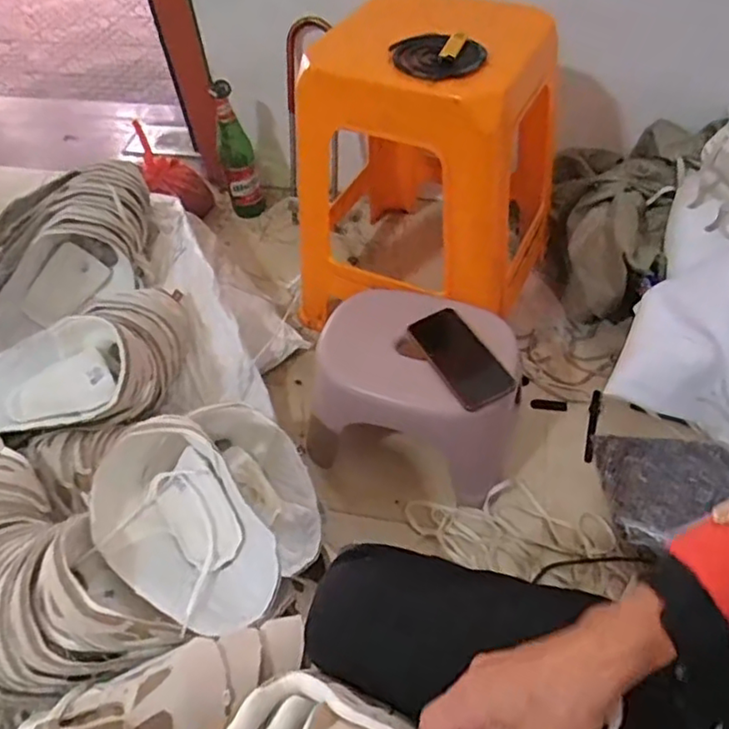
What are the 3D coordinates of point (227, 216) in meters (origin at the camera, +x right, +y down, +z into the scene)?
(-0.309, -0.335, 1.387)

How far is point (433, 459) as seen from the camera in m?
0.992

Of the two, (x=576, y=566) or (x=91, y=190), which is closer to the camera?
(x=576, y=566)

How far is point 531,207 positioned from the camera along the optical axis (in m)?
1.132

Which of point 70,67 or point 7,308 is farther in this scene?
point 70,67

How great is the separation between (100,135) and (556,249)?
1304 mm

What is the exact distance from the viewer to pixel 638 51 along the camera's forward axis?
3.830ft

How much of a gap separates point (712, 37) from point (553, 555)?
39.41 inches

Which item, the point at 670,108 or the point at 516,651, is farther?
the point at 670,108

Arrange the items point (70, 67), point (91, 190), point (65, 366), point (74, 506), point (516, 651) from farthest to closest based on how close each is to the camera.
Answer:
point (70, 67), point (91, 190), point (65, 366), point (74, 506), point (516, 651)

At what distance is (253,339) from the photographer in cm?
106.1

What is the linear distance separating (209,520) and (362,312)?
36.6 centimetres

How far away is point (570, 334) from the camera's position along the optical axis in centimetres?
109.7

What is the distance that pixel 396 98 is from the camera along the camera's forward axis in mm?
756

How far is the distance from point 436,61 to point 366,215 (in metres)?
0.606

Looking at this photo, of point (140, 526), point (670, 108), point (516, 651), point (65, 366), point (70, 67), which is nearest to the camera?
point (516, 651)

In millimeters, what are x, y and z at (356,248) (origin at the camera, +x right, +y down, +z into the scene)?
(-17, -250, 1319)

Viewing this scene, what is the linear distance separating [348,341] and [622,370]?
405 millimetres

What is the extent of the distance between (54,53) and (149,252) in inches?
59.53

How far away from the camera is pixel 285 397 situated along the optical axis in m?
1.049

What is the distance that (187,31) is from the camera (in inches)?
46.48

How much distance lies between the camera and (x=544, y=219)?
114.5cm

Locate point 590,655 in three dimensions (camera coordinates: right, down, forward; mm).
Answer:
(123, 157, 341)
